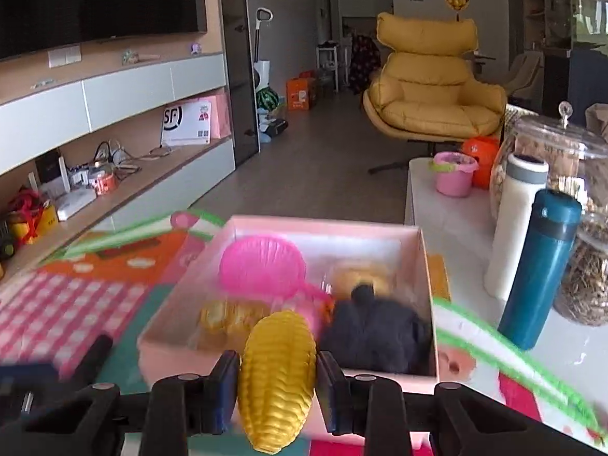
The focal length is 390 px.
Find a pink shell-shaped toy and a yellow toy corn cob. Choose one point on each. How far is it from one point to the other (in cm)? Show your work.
Pink shell-shaped toy: at (262, 263), depth ≈ 37.5 cm
Yellow toy corn cob: at (278, 369), depth ≈ 12.0 cm
Offset in the image plane ≈ 3.8 cm
Depth offset = 37.5 - 12.0 = 25.5 cm
Distance = √(offset in the image plane² + depth offset²) = √(3.8² + 25.5²) = 25.8 cm
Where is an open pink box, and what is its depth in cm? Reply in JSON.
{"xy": [161, 359], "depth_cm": 23.9}
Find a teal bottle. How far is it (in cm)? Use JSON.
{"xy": [539, 271], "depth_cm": 38.3}
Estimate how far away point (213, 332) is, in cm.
26.6
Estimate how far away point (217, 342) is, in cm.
26.0
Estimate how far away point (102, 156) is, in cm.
157.2
